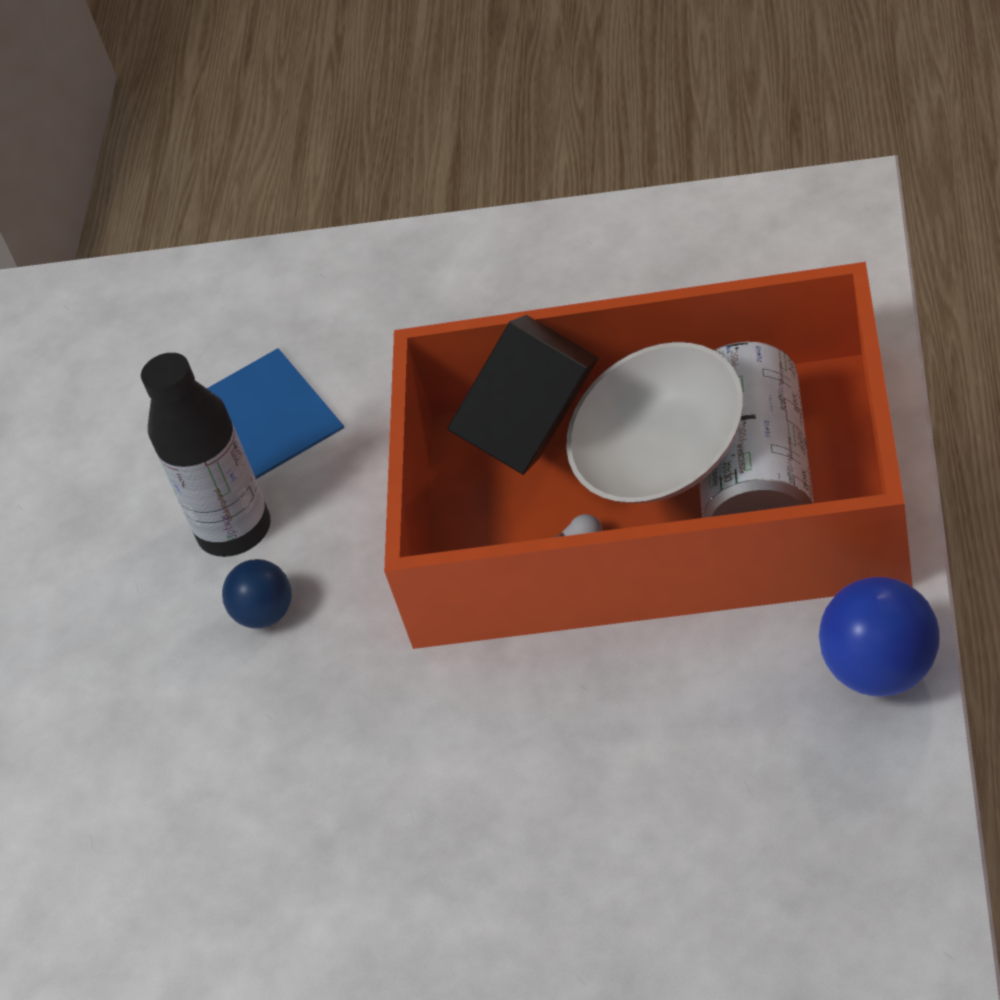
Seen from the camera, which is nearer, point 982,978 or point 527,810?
point 982,978

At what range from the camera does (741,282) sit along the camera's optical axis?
142.0 cm

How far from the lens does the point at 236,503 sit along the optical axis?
4.678ft

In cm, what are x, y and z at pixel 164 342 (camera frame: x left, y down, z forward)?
(23.6, -11.1, 160.2)

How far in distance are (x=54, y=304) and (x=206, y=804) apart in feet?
1.57

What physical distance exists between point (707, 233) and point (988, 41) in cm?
156.6

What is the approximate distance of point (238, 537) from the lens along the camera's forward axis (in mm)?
1445

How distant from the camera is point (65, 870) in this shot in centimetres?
131.9

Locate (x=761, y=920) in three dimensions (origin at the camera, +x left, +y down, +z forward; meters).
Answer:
(-0.139, 0.223, 1.208)

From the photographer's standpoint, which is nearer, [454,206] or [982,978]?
[982,978]

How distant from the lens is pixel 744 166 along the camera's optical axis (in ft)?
9.59

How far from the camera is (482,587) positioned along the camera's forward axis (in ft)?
4.37

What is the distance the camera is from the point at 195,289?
1633mm

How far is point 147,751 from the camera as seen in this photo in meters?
1.36

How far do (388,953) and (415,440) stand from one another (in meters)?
0.34

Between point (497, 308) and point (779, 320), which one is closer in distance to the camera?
point (779, 320)

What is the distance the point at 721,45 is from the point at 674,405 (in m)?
1.81
